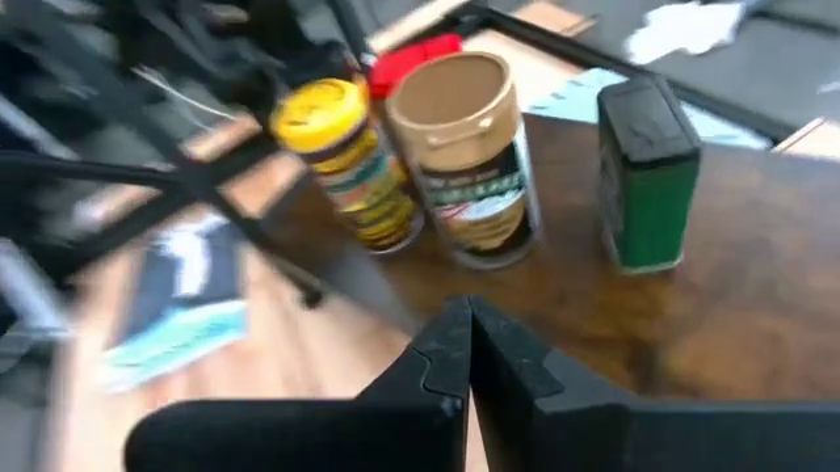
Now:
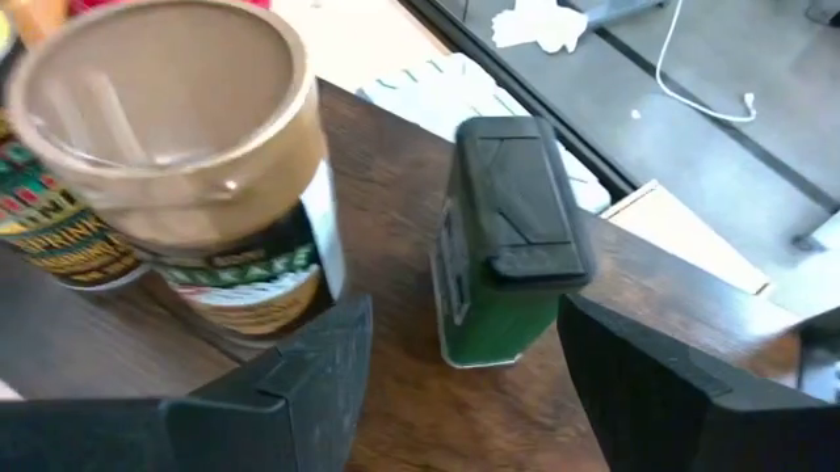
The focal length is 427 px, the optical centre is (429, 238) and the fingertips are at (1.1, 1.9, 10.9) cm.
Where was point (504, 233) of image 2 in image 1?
[636, 143]
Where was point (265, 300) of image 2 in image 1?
[498, 212]
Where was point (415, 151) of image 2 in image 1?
[572, 135]
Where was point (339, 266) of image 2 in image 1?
[537, 216]
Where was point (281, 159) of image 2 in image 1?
[505, 113]
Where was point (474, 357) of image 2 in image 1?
[639, 254]
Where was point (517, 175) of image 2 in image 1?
[642, 108]
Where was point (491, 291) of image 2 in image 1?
[632, 175]
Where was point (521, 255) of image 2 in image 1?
[647, 148]
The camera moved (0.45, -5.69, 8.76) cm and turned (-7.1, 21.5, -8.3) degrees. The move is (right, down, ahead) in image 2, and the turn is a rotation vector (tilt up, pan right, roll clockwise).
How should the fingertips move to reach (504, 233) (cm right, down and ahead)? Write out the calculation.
In image 1: (636, 143)
Lens distortion: small
With the camera's turn undone = (636, 143) rotated by (7.1, -21.5, 8.3) degrees = (479, 116)
Parallax in y = 116 − 233 = -117 px
Pixels from centre = 116 − 238 = -122 px
Depth = (focal length × move down − pixels from centre × move ahead) / parallax = (427 × (-5.69) − (-122) × 8.76) / (-117) = (-2429.63 − (-1068.72)) / (-117) = -1360.91 / (-117) = 11.6 cm
Right of the camera = (x − centre x) × depth / focal length = (504 − 429) × 11.6 / 427 = 2.0 cm
Down from the camera = (y − centre y) × depth / focal length = (233 − 238) × 11.6 / 427 = -0.1 cm
From the fingertips = (right, down, depth) − fingertips = (2.0, -0.1, 11.6) − (1.1, 1.9, 10.9) = (0.9, -2.0, 0.7) cm
Would closing now pinch that exact spot? maybe
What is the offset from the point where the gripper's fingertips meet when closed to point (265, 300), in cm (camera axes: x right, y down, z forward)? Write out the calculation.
In image 1: (498, 212)
Lens distortion: small
With the camera's turn undone = (498, 212) rotated by (7.1, -21.5, 8.3) degrees = (343, 156)
Parallax in y = 156 − 300 = -144 px
Pixels from centre = 156 − 238 = -82 px
Depth = (focal length × move down − pixels from centre × move ahead) / parallax = (427 × (-5.69) − (-82) × 8.76) / (-144) = (-2429.63 − (-718.32)) / (-144) = -1711.31 / (-144) = 11.9 cm
Right of the camera = (x − centre x) × depth / focal length = (265 − 429) × 11.9 / 427 = -4.6 cm
Down from the camera = (y − centre y) × depth / focal length = (300 − 238) × 11.9 / 427 = 1.7 cm
From the fingertips = (right, down, depth) − fingertips = (-4.6, 1.7, 11.9) − (1.1, 1.9, 10.9) = (-5.7, -0.2, 1.0) cm
Would closing now pinch that exact spot? no
